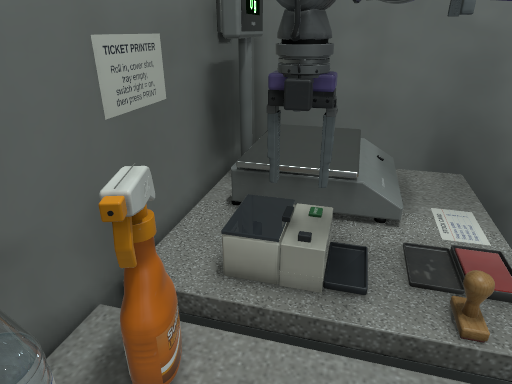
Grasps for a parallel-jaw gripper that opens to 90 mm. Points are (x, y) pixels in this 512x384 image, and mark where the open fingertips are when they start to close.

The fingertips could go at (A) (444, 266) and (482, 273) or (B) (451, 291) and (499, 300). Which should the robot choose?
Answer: B

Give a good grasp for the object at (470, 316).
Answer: [[450, 290], [498, 296]]

